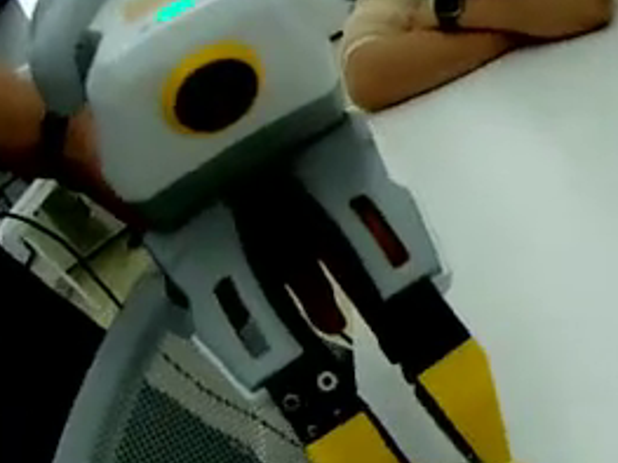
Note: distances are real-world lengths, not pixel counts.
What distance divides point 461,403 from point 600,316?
0.20 m

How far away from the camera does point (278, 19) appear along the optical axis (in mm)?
116

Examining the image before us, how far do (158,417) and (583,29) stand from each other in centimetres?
64.4

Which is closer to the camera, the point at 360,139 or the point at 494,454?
the point at 494,454

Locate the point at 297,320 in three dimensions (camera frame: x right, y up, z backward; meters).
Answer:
(-0.004, -0.027, -0.149)

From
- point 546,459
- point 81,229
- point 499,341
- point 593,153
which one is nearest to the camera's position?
point 546,459

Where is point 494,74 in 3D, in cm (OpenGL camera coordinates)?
(23.4, 21.0, -59.3)

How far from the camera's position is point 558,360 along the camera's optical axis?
26.2cm

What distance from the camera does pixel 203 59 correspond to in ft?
0.36

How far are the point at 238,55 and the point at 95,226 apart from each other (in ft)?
13.54

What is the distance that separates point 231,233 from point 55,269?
376.8 centimetres

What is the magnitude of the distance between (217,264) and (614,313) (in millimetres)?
242

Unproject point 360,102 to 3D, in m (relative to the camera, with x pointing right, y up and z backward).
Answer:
(0.068, 0.182, -0.681)

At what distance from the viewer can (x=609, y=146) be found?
369mm

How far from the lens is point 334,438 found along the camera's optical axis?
0.419 feet

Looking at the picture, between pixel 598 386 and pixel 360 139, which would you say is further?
pixel 598 386

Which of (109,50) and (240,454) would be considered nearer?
(109,50)

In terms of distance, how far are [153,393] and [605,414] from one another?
0.27 metres

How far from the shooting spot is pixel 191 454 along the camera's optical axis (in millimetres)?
283

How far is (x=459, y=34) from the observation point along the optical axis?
611 millimetres

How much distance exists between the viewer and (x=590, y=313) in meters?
0.27

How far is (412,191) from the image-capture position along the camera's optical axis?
1.592ft

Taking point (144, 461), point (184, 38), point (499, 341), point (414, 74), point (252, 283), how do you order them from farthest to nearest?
point (414, 74) → point (499, 341) → point (144, 461) → point (252, 283) → point (184, 38)
